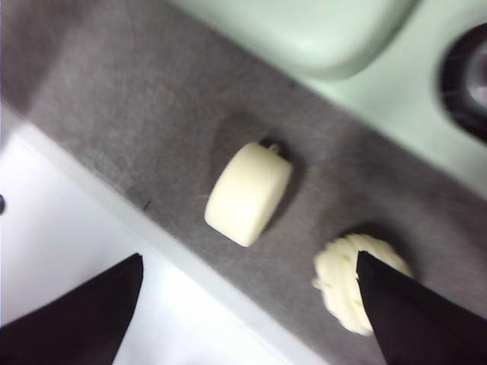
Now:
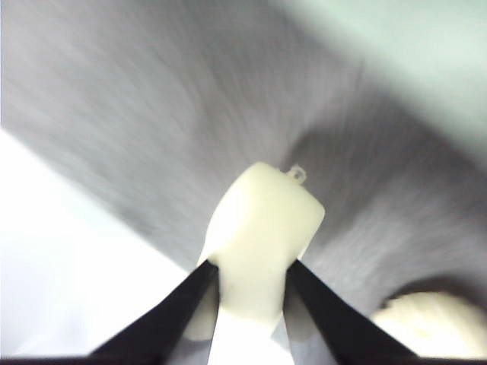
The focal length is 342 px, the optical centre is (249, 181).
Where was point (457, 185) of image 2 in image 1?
[370, 152]
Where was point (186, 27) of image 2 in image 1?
[194, 57]
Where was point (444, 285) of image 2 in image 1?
[371, 229]
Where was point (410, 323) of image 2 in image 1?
[343, 250]
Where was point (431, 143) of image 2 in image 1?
[349, 123]
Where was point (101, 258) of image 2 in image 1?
[124, 227]
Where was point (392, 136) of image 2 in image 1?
[325, 120]
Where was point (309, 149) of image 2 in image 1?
[273, 132]
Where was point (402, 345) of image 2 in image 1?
on the gripper
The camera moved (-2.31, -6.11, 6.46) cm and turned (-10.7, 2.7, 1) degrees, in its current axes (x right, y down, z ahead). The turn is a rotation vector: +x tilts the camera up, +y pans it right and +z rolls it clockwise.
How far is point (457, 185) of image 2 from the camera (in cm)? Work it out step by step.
Match in image 1: (370, 152)
Lens distortion: small
Corrected for the turn = (370, 152) rotated by (10.7, -2.7, -1) degrees = (355, 85)
Parallax in x = 355 - 457 = -102 px
Pixels from centre = 355 - 249 = 106 px
Depth = (focal length · move right - pixels from centre · move ahead) / parallax = (342 · (-2.31) - 106 · 6.46) / (-102) = (-790.02 - 684.76) / (-102) = -1474.78 / (-102) = 14.5 cm
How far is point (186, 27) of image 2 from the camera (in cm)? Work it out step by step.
Match in image 1: (194, 57)
Lens distortion: small
Corrected for the turn = (194, 57) rotated by (10.7, -2.7, -1) degrees = (168, -22)
Parallax in y = -22 - 27 = -49 px
Pixels from centre = -22 - 181 = -203 px
Depth = (focal length · move down - pixels from centre · move ahead) / parallax = (342 · (-6.11) - (-203) · 6.46) / (-49) = (-2089.62 - (-1311.38)) / (-49) = -778.24 / (-49) = 15.9 cm
